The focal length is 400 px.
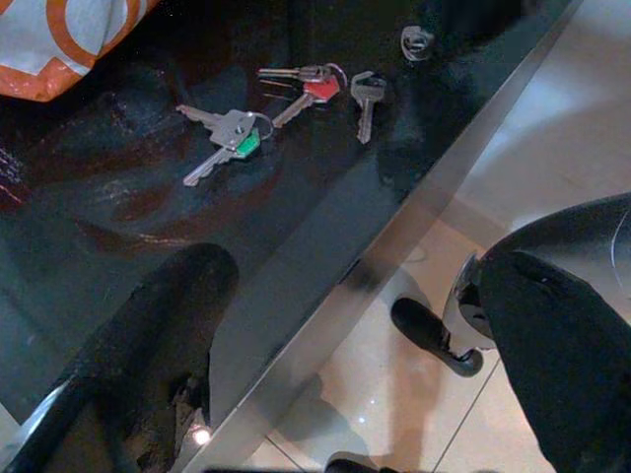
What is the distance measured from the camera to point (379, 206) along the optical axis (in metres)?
0.222

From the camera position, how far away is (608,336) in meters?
0.065

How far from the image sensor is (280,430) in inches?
26.42

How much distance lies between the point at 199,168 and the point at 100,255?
7.0 cm

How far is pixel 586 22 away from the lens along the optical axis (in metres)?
0.441

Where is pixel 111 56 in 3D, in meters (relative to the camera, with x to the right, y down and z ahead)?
(-0.134, -0.117, 0.256)

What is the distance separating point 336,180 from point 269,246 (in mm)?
53

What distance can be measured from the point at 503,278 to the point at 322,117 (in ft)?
0.566

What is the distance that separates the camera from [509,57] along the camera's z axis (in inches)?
10.10

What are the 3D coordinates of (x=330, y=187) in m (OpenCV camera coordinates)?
(0.006, -0.028, 0.224)

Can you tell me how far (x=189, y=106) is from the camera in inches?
9.43

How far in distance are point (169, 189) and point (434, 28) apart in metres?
0.199

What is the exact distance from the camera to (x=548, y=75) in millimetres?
515

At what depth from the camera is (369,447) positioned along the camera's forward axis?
0.670 metres

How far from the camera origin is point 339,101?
9.52 inches

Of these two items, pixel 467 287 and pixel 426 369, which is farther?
pixel 426 369

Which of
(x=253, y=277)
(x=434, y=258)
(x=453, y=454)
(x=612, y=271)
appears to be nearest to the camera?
(x=253, y=277)

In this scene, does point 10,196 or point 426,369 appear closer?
point 10,196

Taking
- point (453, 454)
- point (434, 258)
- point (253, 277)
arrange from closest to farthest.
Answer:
1. point (253, 277)
2. point (453, 454)
3. point (434, 258)

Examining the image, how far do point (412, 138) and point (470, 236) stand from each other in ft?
2.009

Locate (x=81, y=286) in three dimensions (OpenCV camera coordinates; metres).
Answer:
(-0.122, 0.025, 0.204)

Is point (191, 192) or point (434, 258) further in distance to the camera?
point (434, 258)

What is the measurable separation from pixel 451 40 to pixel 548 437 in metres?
0.253
